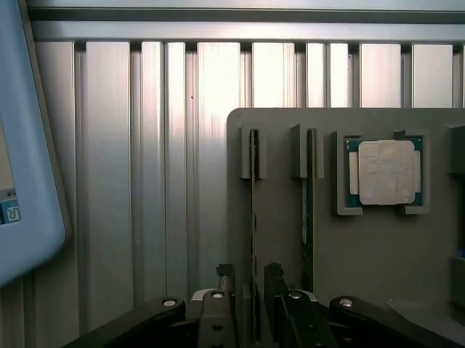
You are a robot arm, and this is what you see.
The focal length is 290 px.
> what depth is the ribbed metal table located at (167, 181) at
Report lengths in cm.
20.7 centimetres
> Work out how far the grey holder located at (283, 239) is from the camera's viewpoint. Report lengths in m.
0.202 metres
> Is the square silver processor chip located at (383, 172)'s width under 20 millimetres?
no
